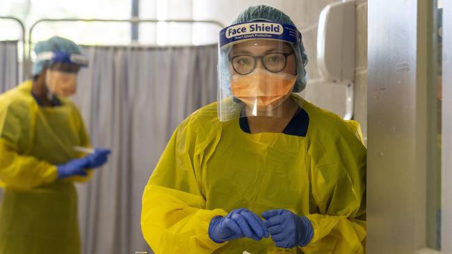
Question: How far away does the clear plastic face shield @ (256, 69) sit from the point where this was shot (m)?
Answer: 1.699 meters.

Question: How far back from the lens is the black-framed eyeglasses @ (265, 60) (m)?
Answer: 1.705 meters.

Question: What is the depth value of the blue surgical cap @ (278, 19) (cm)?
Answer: 176.3 centimeters.

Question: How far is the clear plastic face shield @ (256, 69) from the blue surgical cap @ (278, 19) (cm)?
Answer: 14.2 centimeters.

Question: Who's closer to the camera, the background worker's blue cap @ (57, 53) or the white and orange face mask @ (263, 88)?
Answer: The white and orange face mask.

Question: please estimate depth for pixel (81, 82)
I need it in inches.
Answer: 145.3 inches.

